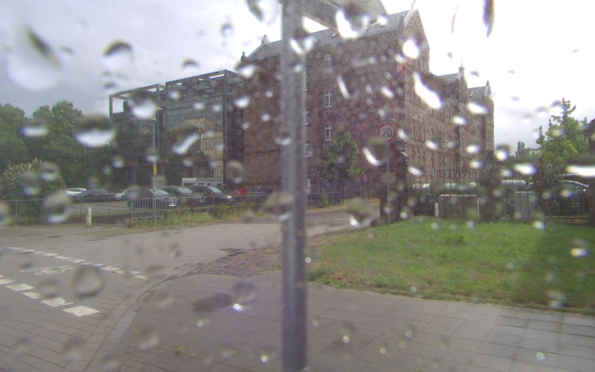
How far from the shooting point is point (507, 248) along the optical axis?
26.8 feet

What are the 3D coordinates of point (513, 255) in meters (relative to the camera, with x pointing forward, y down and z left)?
(7.53, 1.17, -3.77)

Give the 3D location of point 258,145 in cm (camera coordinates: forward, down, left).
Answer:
(5737, -514, 501)

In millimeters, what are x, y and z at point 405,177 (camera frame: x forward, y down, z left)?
(14694, -287, -3651)

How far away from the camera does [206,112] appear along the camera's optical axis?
62.2 meters

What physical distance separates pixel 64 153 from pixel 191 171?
17.9m

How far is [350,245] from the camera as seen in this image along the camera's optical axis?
1000 cm

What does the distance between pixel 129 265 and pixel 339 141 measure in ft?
116

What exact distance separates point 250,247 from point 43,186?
1517cm

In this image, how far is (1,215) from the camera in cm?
2121

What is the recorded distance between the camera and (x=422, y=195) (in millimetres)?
16557

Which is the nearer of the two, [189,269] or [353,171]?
[189,269]

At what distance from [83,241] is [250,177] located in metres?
45.2

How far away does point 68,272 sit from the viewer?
7.88 m

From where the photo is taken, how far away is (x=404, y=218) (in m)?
14.6

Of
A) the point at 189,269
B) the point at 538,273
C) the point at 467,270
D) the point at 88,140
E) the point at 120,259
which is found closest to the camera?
the point at 538,273

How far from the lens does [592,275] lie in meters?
5.95

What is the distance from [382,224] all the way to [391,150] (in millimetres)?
3187

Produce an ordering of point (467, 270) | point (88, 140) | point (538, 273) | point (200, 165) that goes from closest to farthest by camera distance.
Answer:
point (538, 273) < point (467, 270) < point (200, 165) < point (88, 140)

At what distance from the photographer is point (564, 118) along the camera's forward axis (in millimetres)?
33906

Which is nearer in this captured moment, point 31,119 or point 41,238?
point 41,238

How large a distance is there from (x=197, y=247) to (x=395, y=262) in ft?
18.3

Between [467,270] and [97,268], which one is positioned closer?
[467,270]
